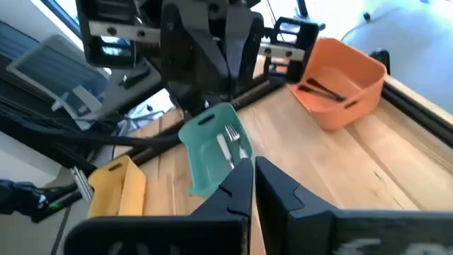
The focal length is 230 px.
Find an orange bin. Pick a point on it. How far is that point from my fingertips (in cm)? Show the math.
Where the fingertips would meet: pixel (253, 166), depth ≈ 10.9 cm
Orange bin: pixel (342, 68), depth ≈ 51.6 cm
Ahead = object depth − fingertip depth = 51.6 − 10.9 = 40.7 cm
Right of the fingertips ≈ 24.1 cm
Down from the fingertips ≈ -15.2 cm
Straight-line distance = √(ahead² + right² + down²) = √(40.7² + 24.1² + (-15.2)²) = 49.7 cm
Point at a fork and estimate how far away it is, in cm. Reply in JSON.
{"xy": [233, 134], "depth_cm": 54.9}
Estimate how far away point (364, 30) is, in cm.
189.7
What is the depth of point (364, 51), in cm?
174.4
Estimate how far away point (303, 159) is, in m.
0.44
